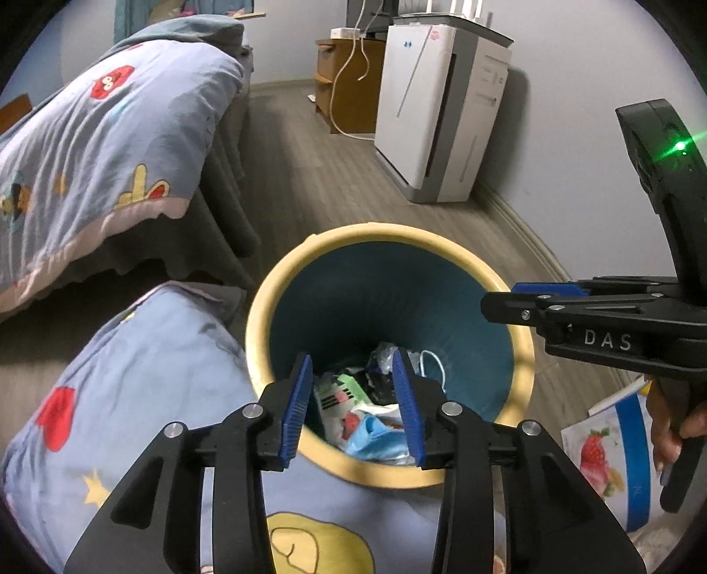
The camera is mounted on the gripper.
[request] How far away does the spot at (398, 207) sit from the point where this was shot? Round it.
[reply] 78 centimeters.
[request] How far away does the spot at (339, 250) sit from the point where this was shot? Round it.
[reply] 28 centimeters.
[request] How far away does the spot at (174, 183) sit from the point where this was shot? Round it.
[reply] 21 centimeters.
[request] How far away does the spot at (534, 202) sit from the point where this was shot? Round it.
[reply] 63 centimeters.
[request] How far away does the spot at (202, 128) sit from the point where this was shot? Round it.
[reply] 21 centimeters.
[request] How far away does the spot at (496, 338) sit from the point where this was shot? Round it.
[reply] 26 centimeters.
